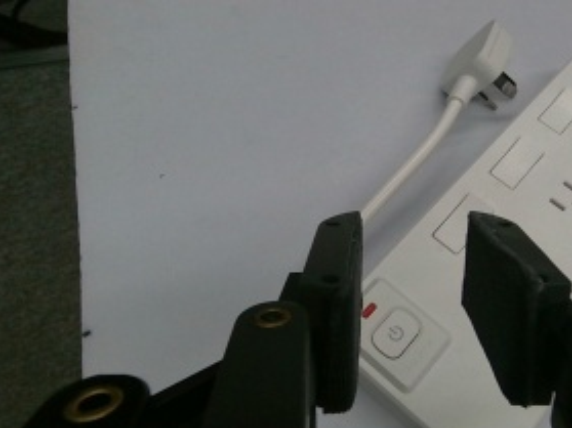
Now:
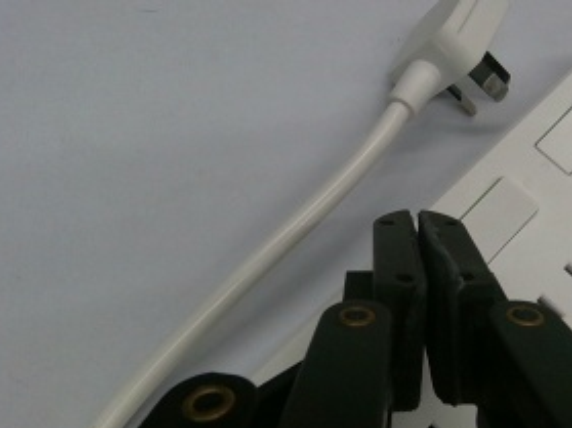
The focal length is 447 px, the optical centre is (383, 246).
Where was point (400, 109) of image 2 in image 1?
[457, 104]
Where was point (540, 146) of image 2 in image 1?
[541, 119]
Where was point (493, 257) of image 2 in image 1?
[518, 182]
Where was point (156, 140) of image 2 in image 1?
[301, 133]
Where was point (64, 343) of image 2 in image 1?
[268, 250]
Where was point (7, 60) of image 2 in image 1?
[202, 92]
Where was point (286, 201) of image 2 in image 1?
[386, 165]
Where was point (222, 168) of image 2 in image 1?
[344, 148]
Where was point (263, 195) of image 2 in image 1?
[372, 162]
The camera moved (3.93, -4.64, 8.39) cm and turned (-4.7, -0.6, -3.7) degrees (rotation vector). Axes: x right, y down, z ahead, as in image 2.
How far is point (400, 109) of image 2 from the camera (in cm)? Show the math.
In image 1: (457, 104)
Lens distortion: small
Without the rotation = (457, 104) rotated by (4.7, 0.6, 3.7) degrees = (475, 68)
Shift in x = 475 - 400 = 75 px
Pixels from centre = 475 - 383 = 92 px
Depth = (focal length × move right - pixels from centre × move ahead) / shift = (447 × 3.93 - 92 × 8.39) / 75 = (1756.71 - 771.88) / 75 = 984.83 / 75 = 13.1 cm
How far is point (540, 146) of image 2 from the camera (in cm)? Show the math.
In image 1: (541, 119)
Lens distortion: small
Without the rotation = (541, 119) rotated by (4.7, 0.6, 3.7) degrees = (560, 89)
Shift in y = 89 - 146 = -57 px
Pixels from centre = 89 - 246 = -157 px
Depth = (focal length × move down - pixels from centre × move ahead) / shift = (447 × (-4.64) - (-157) × 8.39) / (-57) = (-2074.08 - (-1317.23)) / (-57) = -756.85 / (-57) = 13.3 cm
